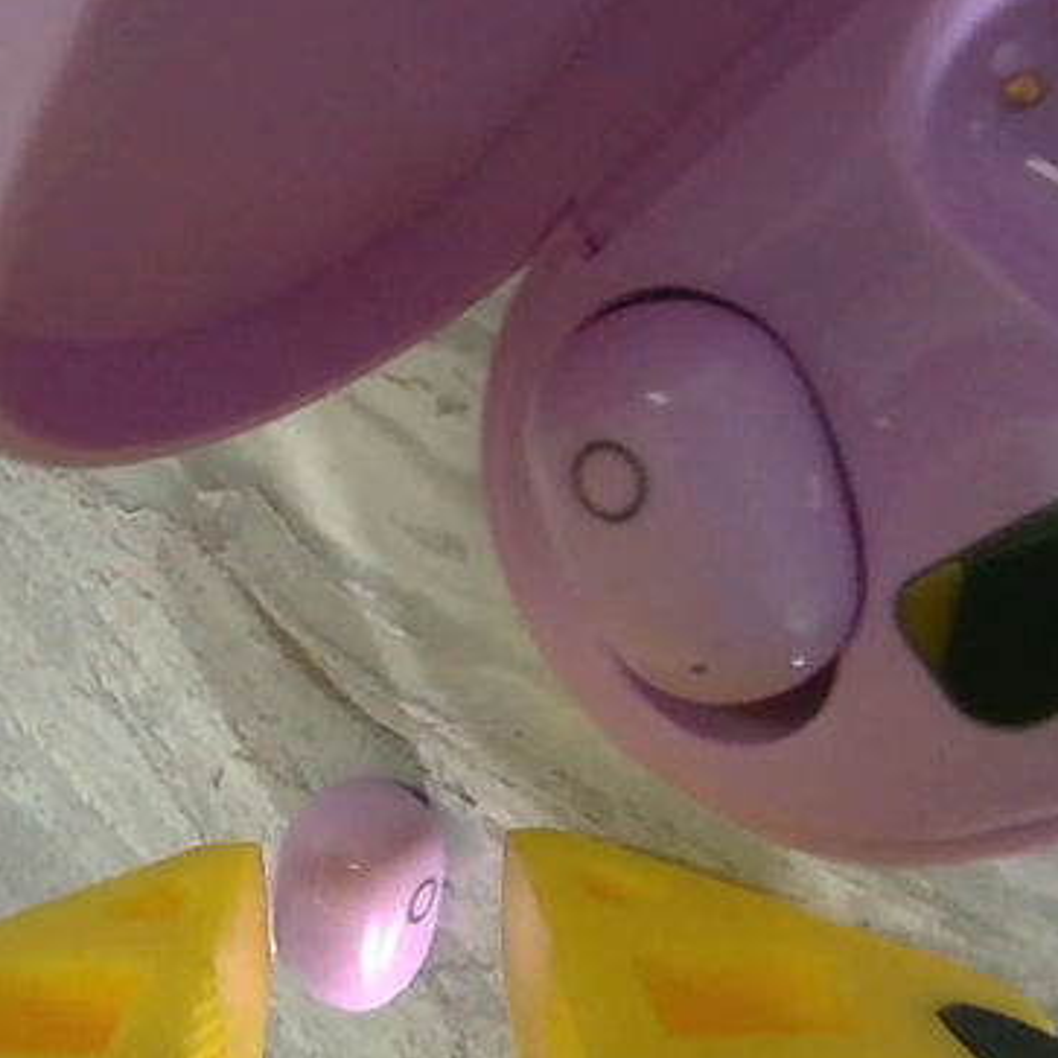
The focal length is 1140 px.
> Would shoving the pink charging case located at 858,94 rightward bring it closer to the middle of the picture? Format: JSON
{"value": "no"}
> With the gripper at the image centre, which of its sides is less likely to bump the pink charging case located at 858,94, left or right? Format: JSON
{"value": "left"}
